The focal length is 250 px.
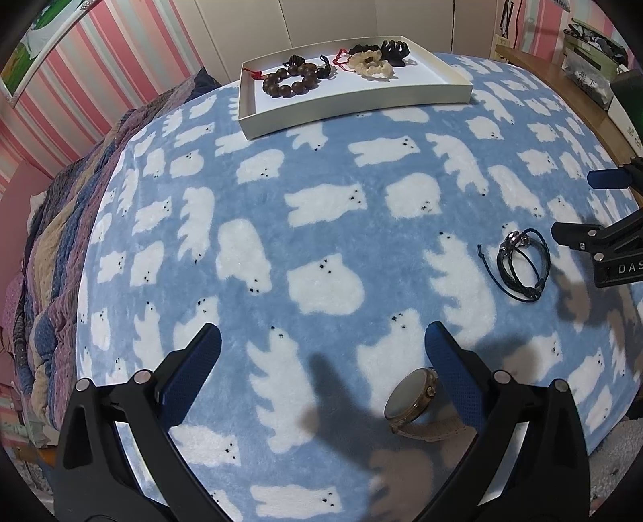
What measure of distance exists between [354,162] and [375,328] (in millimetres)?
165

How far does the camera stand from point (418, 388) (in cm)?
13.0

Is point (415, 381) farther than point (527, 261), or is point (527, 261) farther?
point (527, 261)

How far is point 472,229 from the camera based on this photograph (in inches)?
7.68

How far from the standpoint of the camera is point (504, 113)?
0.26 meters

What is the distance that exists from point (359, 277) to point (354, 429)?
11.9 centimetres

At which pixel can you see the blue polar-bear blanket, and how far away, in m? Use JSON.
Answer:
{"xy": [322, 209], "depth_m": 0.226}

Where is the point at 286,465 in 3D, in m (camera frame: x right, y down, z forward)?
(-0.027, 0.162, 0.140)

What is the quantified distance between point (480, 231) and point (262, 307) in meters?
0.20

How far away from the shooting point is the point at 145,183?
292mm

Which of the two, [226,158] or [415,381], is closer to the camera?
[415,381]

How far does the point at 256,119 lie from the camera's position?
25.6cm

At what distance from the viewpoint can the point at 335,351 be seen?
175mm

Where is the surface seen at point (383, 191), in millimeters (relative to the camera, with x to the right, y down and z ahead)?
(59, -61, 225)

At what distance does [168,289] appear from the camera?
0.21m

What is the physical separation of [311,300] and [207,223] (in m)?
0.14

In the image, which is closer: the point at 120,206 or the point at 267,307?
the point at 267,307

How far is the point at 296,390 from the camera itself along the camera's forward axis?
0.17 metres
